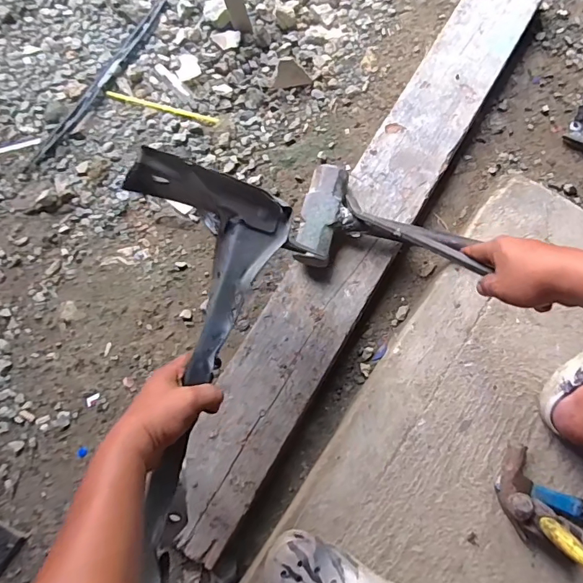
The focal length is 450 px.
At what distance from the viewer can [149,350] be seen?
0.867 m

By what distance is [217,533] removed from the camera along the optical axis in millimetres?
735

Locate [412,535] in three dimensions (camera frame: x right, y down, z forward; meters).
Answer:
(0.187, 0.366, 0.687)

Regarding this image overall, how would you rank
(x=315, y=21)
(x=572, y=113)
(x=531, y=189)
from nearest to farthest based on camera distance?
(x=531, y=189) < (x=572, y=113) < (x=315, y=21)

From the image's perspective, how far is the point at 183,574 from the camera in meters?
0.783

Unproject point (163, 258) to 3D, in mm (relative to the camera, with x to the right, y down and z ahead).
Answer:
(-243, -70, 910)

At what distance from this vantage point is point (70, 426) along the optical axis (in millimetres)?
867

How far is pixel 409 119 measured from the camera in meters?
0.825

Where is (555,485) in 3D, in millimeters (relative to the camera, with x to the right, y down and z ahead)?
(412, 300, 668)

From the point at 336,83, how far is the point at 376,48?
12.8 cm

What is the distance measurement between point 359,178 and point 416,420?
1.428 feet

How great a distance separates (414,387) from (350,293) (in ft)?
0.620

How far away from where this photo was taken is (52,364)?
0.896 metres

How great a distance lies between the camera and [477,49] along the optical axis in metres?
0.836

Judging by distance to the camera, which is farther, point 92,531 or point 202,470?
point 202,470

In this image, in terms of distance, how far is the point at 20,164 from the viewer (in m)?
1.008

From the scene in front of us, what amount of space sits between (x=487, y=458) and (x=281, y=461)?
33.0cm

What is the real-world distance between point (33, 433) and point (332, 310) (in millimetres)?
565

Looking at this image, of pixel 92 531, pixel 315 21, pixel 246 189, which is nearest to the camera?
pixel 92 531

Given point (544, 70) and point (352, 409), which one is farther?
point (544, 70)

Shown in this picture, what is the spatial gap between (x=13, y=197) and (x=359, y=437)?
84.1cm

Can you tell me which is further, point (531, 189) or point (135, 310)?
point (135, 310)

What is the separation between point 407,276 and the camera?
81.3 cm
